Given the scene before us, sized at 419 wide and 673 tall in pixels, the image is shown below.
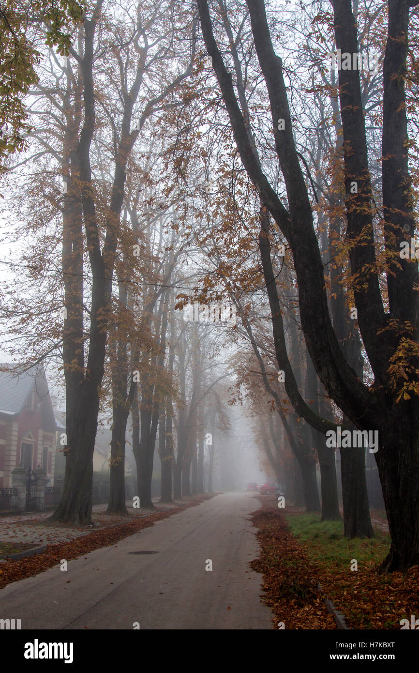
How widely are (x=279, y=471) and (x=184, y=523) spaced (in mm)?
23052

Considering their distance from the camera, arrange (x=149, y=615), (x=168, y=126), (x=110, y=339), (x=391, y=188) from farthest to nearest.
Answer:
(x=110, y=339) > (x=168, y=126) > (x=391, y=188) > (x=149, y=615)

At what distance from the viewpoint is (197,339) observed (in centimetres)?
3394

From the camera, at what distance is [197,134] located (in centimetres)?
988

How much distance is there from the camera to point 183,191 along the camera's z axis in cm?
973

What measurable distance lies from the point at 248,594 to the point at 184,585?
1105 millimetres

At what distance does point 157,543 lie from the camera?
504 inches

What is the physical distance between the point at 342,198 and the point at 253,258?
6700 millimetres

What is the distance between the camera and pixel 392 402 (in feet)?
22.5

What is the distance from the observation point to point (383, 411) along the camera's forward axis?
683 centimetres

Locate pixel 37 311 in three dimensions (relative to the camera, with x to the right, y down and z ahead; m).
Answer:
(-5.86, -0.87, 16.59)

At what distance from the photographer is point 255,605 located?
21.4 feet

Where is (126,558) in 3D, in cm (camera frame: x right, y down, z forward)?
(-176, 469, 1029)

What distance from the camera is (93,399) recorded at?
52.0ft

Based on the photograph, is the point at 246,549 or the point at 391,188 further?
the point at 246,549

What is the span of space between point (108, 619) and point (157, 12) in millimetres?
16762

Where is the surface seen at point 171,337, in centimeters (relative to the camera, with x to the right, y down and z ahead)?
(-256, 5, 3234)

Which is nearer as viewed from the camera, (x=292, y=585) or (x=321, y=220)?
(x=292, y=585)

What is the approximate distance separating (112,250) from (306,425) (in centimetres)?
1052

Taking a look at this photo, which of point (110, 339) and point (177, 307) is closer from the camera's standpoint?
point (177, 307)

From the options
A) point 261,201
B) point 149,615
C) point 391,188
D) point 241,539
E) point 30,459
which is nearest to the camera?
point 149,615

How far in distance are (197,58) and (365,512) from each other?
10.9m

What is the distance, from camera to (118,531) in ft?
48.2
